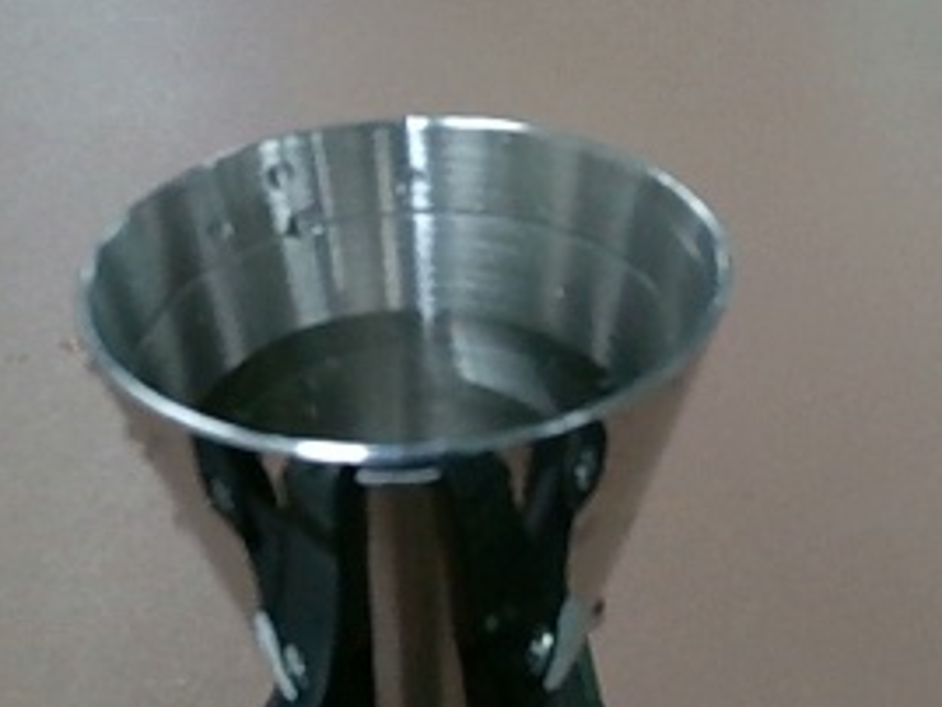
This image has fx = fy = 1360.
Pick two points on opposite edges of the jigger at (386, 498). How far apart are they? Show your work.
Actual size ≈ 3.5 cm
Edge pixels: (131, 412), (606, 572)
Size in the image = sqrt((606 - 131)^2 + (572 - 412)^2) = 501 px
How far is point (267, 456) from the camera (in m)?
0.082
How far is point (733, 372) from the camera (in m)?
0.292
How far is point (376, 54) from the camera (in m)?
0.439
